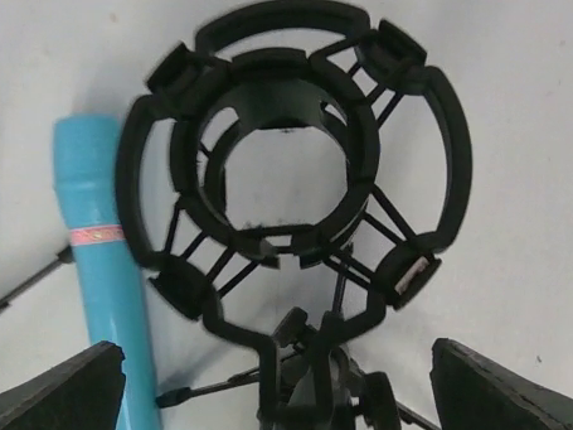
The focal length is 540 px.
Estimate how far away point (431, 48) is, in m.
0.30
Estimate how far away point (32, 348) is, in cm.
35.6
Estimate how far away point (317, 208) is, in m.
0.32
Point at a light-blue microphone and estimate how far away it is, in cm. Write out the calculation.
Position in the image: (86, 133)
Edge pixels: (85, 315), (144, 306)
Apparent size = √((144 - 85)² + (315 - 306)²) = 60 px
Real size ≈ 3.3 cm
Depth = focal length × real size / apparent size = 540 × 3.3 / 60 = 29.7 cm
